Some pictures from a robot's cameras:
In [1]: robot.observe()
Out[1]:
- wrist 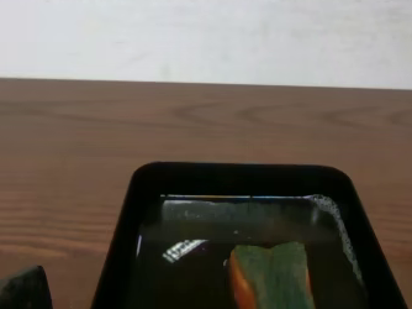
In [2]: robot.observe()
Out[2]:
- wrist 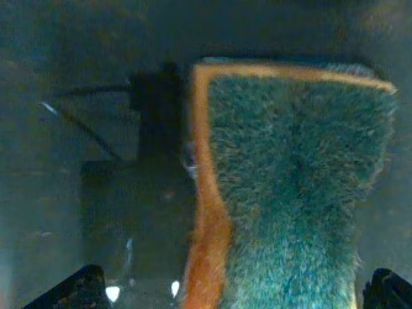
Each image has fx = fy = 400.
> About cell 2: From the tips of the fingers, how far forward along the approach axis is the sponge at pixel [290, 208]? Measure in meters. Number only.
0.018
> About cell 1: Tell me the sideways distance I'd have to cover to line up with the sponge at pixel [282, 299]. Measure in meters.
right by 0.029
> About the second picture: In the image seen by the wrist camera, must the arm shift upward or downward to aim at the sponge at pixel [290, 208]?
up
